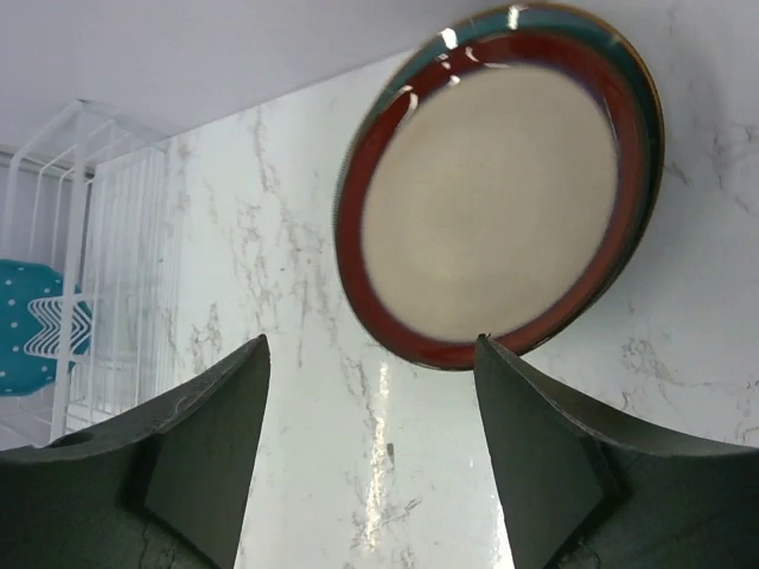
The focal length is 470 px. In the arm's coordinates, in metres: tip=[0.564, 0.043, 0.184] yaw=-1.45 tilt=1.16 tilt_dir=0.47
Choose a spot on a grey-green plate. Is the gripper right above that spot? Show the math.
Grey-green plate: pixel (640, 83)
Going straight down, the gripper lands at: (548, 355)
Offset right in the picture ≈ 0.070 m
Offset up in the picture ≈ 0.129 m
Picture right, in the arm's axes = (cos(yaw), sin(yaw)) = (cos(-1.45), sin(-1.45)) = (0.121, -0.993)
Picture up, in the arm's axes = (-sin(yaw), cos(yaw)) = (0.993, 0.121)
Move = offset right × picture right + offset up × picture up = 0.070 × (0.121, -0.993) + 0.129 × (0.993, 0.121) = (0.137, -0.054) m
Target = tip + move = (0.564, 0.043) + (0.137, -0.054) = (0.701, -0.011) m
Length of the move = √(0.137² + (-0.054)²) = 0.147 m
Lined up (within 0.02 m)? 0.147 ≥ 0.02, so no
